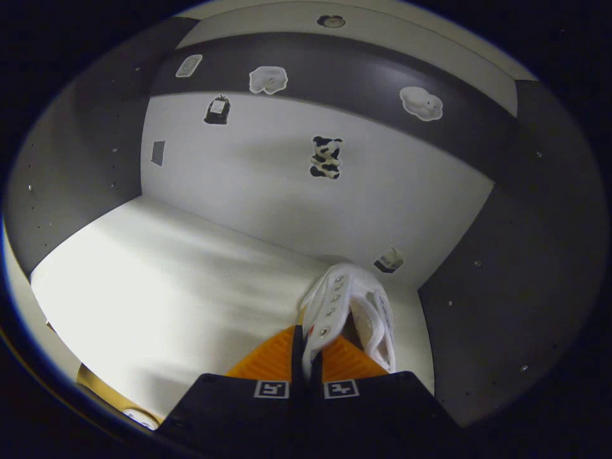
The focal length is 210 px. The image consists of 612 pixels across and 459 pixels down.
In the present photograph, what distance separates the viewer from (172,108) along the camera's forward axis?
7.37 inches

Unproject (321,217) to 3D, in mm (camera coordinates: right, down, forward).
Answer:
(19, -16, 243)

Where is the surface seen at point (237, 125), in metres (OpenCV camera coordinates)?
(-0.078, -0.135, 0.197)

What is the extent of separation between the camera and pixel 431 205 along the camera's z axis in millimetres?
204

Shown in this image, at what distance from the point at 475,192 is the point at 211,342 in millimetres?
327

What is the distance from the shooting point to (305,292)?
219 millimetres

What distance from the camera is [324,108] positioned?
17.5cm

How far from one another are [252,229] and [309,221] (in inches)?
3.18

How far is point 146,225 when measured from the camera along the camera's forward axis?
0.762 ft

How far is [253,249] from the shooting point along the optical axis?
0.849ft

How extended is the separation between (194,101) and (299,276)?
0.951ft

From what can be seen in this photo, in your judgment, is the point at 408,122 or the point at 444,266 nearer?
the point at 408,122

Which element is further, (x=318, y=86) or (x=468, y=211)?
(x=468, y=211)

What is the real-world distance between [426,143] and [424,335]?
25.1cm

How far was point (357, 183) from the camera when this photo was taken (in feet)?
0.70

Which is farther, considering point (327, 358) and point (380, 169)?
point (380, 169)

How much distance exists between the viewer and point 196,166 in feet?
0.76

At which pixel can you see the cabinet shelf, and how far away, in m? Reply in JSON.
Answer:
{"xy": [164, 268], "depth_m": 0.185}
